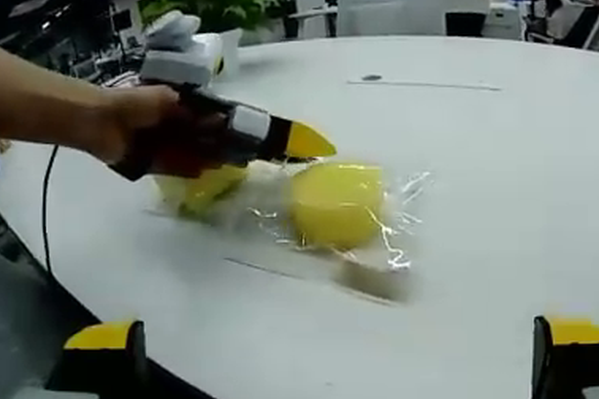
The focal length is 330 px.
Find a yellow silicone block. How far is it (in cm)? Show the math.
Location: (335, 197)
Opposite edges: (292, 206), (381, 206)
Apparent size = 381 - 292 = 89 px
Real size ≈ 6.7 cm
Depth = focal length × real size / apparent size = 330 × 6.7 / 89 = 24.8 cm
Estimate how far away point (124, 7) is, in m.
4.631
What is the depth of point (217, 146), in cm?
27.5
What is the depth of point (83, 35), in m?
4.337
